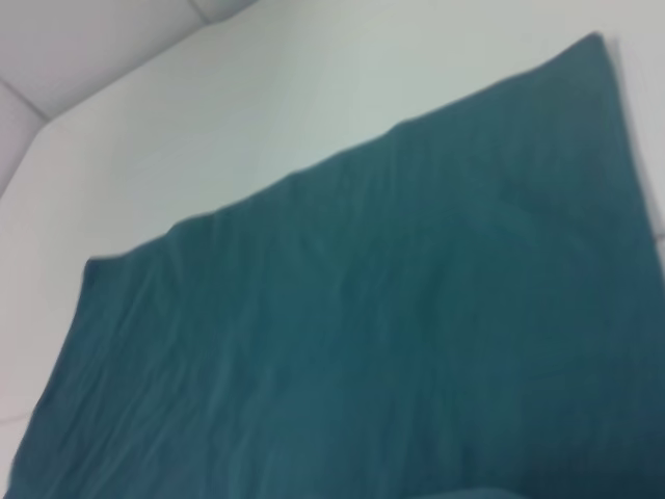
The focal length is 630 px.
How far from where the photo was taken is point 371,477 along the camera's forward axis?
34.1 centimetres

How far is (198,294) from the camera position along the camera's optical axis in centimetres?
54.5

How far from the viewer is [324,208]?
20.34 inches

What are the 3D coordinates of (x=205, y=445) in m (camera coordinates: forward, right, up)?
(0.425, -0.089, -0.129)

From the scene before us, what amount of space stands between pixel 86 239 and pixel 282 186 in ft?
1.002

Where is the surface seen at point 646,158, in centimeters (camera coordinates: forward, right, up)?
(36.7, 17.8, 5.4)

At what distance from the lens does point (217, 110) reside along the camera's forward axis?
76.0cm

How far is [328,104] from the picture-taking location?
616mm

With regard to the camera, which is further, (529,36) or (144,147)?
(144,147)

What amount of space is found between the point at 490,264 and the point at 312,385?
0.447ft

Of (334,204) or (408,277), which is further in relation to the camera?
(334,204)

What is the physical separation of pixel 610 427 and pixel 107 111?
91.2cm

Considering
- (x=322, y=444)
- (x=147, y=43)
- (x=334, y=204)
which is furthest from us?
(x=147, y=43)

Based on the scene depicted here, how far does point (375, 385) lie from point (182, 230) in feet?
1.059

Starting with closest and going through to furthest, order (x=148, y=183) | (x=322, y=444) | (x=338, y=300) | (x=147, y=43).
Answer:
(x=322, y=444) < (x=338, y=300) < (x=148, y=183) < (x=147, y=43)

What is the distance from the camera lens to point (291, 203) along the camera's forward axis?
1.796ft

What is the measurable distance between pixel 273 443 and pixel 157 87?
0.688 metres

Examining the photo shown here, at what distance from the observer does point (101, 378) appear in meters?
0.548

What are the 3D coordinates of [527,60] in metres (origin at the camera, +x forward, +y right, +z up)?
(0.480, 0.143, 0.145)

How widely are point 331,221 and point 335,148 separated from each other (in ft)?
0.308

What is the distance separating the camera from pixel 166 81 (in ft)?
3.033

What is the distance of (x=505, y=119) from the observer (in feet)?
1.487
